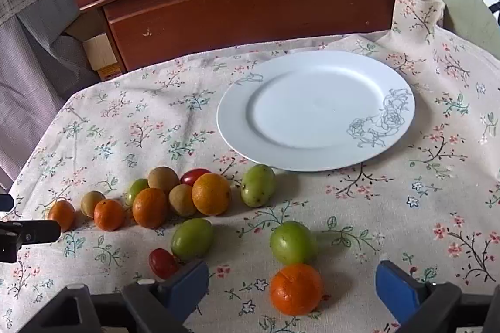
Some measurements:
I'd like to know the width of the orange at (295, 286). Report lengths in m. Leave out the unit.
0.032

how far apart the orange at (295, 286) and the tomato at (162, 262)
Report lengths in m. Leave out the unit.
0.103

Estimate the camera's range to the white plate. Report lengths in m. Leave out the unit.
0.329

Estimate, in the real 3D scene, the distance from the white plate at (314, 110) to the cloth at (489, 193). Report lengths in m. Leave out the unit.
0.189

